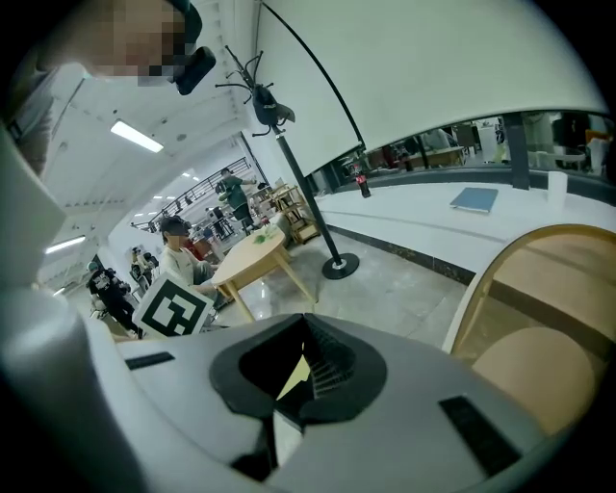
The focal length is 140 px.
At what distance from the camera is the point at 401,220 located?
0.696 metres

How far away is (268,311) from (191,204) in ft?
15.312

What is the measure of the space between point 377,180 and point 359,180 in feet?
0.904

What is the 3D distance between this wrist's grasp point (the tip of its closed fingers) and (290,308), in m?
0.930

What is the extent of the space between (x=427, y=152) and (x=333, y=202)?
1.144 m

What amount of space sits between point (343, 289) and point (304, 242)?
108.2cm

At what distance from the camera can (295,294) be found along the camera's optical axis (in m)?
1.062

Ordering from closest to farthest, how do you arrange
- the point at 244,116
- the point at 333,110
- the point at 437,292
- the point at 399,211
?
the point at 437,292 < the point at 399,211 < the point at 333,110 < the point at 244,116

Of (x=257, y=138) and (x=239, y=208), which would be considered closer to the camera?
(x=257, y=138)

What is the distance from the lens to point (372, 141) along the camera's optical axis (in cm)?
76.3

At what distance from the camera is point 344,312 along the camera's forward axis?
0.725m

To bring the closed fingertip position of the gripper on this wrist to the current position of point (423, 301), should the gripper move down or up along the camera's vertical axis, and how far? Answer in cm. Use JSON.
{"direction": "down", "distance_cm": 21.2}

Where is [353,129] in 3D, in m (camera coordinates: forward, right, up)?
(0.823, 0.330, 0.793)

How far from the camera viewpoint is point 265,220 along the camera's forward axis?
4.477ft

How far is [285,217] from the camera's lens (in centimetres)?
203.7

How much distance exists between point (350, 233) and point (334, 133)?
897 mm

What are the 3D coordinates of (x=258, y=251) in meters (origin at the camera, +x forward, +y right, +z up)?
(0.773, -0.258, -0.039)

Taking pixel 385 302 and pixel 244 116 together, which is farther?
pixel 244 116

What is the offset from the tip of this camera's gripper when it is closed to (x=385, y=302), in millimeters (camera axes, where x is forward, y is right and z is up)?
(544, 408, -240)

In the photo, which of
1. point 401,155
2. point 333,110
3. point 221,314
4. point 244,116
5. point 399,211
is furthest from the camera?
point 244,116

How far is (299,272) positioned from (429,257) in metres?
0.998

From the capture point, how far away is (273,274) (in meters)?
1.512

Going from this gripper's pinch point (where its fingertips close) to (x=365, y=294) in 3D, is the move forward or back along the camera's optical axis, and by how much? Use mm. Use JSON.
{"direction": "forward", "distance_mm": 657}

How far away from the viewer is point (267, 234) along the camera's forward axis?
0.998 m

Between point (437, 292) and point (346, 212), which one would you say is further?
point (346, 212)

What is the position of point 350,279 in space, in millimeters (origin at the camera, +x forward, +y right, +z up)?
(924, 297, -232)

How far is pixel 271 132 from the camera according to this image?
2.152 meters
